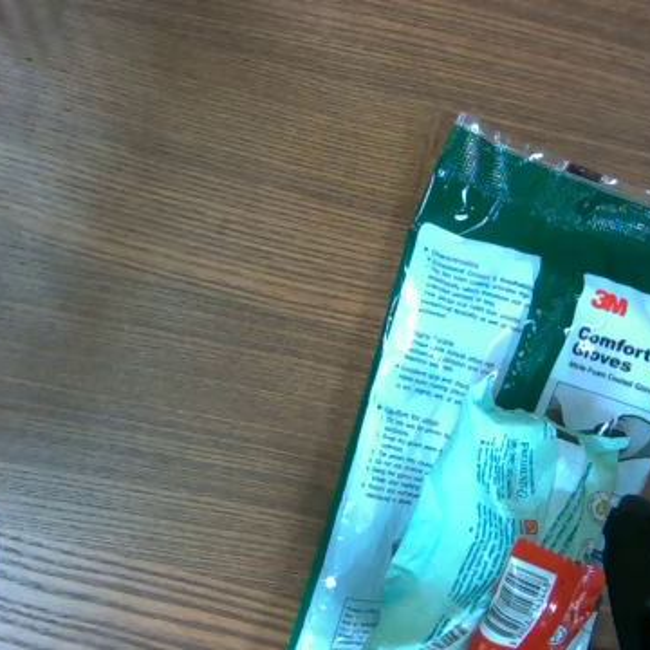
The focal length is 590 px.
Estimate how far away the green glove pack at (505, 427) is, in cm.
25.2
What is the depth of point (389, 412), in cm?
23.8
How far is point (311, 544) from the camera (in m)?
0.252
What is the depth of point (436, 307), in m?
0.238
